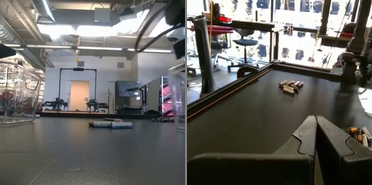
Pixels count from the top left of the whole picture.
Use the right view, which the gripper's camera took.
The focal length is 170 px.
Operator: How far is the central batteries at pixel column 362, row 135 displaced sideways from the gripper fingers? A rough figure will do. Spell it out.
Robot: right by one hundred thirty-eight millimetres
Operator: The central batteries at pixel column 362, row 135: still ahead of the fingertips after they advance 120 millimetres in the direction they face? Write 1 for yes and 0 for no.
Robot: 1
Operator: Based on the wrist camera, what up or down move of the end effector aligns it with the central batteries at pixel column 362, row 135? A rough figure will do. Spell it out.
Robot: down by one hundred fifty-eight millimetres
